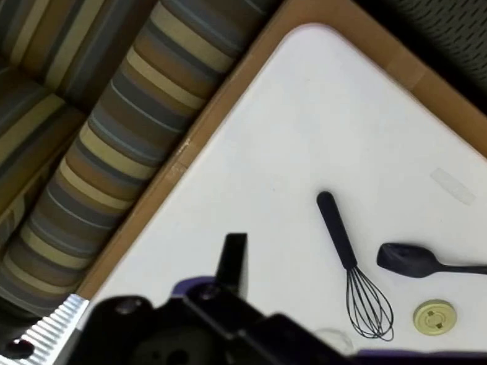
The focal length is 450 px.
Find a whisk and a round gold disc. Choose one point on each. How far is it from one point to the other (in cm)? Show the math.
Whisk: pixel (351, 266), depth ≈ 66.3 cm
Round gold disc: pixel (435, 317), depth ≈ 71.6 cm
Difference across the image ≈ 16.5 cm
Depth difference = 71.6 - 66.3 = 5.3 cm
Total distance = √(difference across the image² + depth difference²) = √(16.5² + 5.3²) = 17.3 cm
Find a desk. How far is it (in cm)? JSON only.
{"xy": [277, 222], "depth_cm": 65.6}
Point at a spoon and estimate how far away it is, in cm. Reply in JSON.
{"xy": [414, 260], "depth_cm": 65.6}
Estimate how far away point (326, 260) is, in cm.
68.3
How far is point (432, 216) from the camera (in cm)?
64.4
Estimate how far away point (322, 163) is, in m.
0.614
